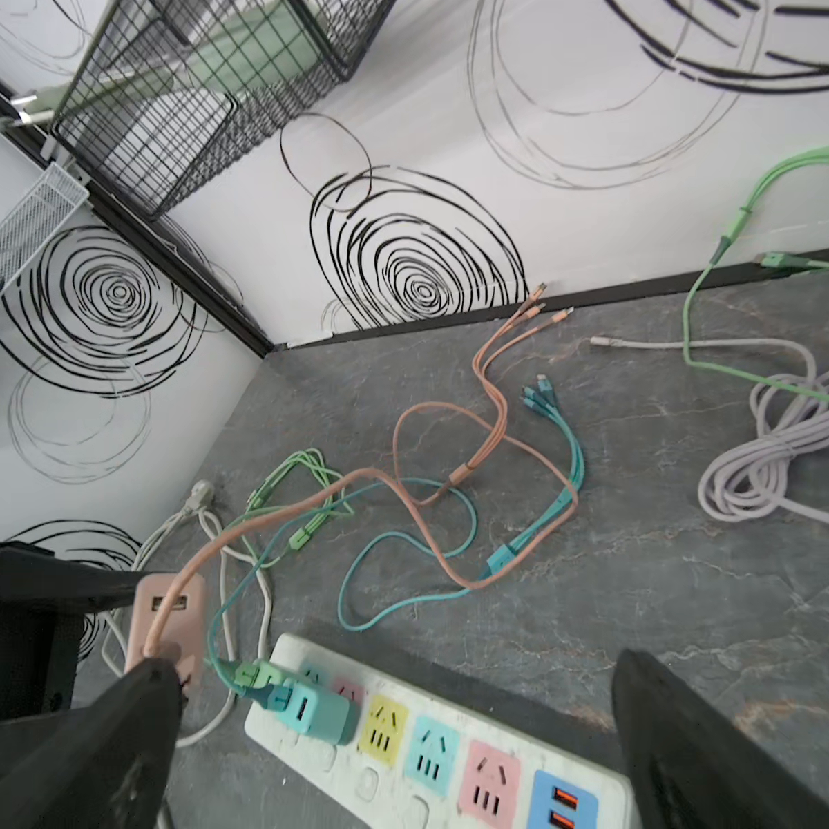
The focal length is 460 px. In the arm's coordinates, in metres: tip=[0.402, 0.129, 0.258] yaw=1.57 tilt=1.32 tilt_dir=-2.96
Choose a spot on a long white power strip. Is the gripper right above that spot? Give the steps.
Long white power strip: pixel (434, 767)
Where the gripper would land: (665, 817)
Error right in the picture ~ -0.118 m
Error up in the picture ~ 0.029 m
Picture right, in the arm's axes = (cos(yaw), sin(yaw)) = (cos(1.57), sin(1.57)) = (0.001, 1.000)
Picture up, in the arm's axes = (-sin(yaw), cos(yaw)) = (-1.000, 0.001)
Move = error right * picture right + error up * picture up = -0.118 * (0.001, 1.000) + 0.029 * (-1.000, 0.001) = (-0.029, -0.118) m
New position = tip + move = (0.402, 0.129) + (-0.029, -0.118) = (0.373, 0.011) m
Distance to move = sqrt((-0.029)**2 + (-0.118)**2) = 0.122 m
Lined up (within 0.02 m)? 0.122 >= 0.02, so no
